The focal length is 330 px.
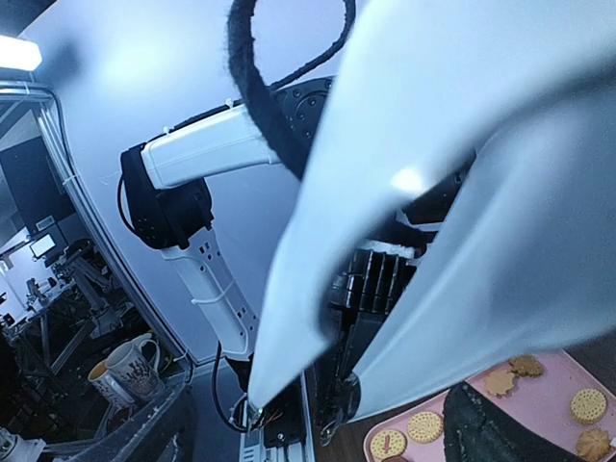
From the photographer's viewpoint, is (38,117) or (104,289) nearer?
(38,117)

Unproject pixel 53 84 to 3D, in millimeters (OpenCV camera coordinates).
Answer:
(-562, -313, 504)

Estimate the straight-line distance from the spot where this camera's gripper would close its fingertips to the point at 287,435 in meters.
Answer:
0.440

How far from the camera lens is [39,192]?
1.960 ft

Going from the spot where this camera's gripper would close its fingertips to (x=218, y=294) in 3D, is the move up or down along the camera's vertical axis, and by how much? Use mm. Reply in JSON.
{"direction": "down", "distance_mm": 30}

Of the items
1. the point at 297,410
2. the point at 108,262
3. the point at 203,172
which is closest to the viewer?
the point at 203,172

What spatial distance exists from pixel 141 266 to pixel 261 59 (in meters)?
0.495

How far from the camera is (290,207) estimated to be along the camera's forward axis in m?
0.649

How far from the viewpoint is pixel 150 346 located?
0.720 metres

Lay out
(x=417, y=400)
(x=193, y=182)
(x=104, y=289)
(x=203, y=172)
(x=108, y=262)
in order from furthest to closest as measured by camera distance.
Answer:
(x=104, y=289)
(x=108, y=262)
(x=417, y=400)
(x=193, y=182)
(x=203, y=172)

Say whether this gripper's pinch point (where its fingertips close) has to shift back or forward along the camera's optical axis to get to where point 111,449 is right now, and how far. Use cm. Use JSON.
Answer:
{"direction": "back", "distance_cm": 4.0}

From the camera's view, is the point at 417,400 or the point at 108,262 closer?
the point at 417,400

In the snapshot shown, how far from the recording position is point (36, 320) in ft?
8.585

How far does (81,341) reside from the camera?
3.095 meters

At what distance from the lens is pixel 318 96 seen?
210 mm

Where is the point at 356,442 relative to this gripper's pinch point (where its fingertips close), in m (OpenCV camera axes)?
(0.060, 0.247, 0.299)

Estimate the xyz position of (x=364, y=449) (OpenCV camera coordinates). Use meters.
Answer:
(0.068, 0.292, 0.362)

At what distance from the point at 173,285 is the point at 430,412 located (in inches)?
22.17

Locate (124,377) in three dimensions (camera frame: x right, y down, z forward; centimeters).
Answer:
(-43.1, 34.2, 61.0)

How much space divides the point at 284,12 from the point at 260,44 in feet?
0.263

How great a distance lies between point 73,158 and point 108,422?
622 mm

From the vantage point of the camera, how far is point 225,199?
0.631 m

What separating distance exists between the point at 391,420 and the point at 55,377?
12.028 ft

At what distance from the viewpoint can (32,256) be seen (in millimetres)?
2970

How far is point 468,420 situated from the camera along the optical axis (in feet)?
0.231

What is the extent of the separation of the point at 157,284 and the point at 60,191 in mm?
364
